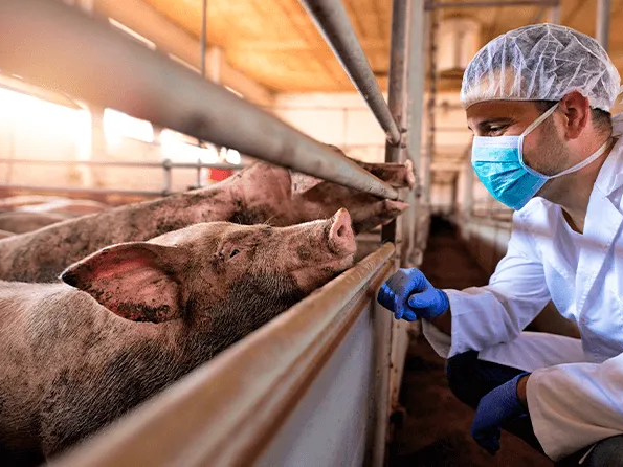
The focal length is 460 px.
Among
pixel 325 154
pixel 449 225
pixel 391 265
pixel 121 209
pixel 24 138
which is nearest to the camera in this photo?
pixel 325 154

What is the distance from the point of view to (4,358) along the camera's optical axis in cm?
153

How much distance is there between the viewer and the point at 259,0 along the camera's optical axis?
29.2ft

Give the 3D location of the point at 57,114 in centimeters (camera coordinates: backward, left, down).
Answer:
(-1042, 545, -256)

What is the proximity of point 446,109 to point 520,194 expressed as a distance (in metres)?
14.9

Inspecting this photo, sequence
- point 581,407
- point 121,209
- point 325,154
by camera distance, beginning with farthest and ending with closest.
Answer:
point 121,209 > point 581,407 > point 325,154

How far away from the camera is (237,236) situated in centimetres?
163

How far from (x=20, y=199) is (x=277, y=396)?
345 inches

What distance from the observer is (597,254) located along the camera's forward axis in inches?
67.3

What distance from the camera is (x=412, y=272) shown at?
5.81ft

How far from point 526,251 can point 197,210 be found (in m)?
1.81

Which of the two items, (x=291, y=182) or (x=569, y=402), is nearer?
(x=569, y=402)

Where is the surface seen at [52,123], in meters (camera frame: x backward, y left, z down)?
(-10.45, 5.55, -2.39)

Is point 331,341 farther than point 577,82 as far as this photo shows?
No

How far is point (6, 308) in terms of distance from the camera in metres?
1.71

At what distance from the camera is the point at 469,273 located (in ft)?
25.2

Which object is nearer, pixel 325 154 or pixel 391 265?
pixel 325 154

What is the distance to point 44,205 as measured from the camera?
6.22 meters

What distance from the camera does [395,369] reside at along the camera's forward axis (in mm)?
2717

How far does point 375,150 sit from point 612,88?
1448cm

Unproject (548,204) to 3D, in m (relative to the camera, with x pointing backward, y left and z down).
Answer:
(-2.09, -1.11, -0.14)

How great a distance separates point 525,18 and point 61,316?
440 inches

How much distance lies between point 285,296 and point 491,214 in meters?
10.9
